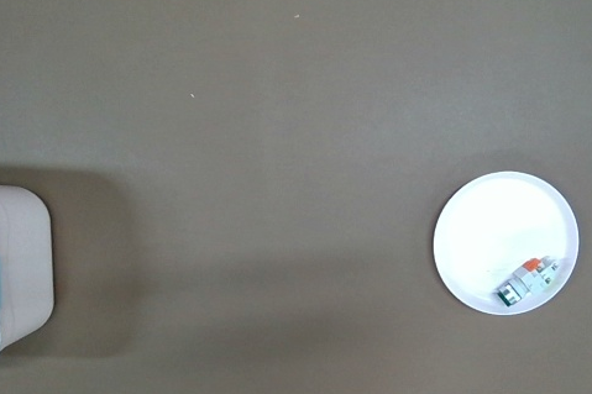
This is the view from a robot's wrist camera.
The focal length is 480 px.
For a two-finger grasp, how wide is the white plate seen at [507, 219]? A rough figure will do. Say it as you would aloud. Seven inches
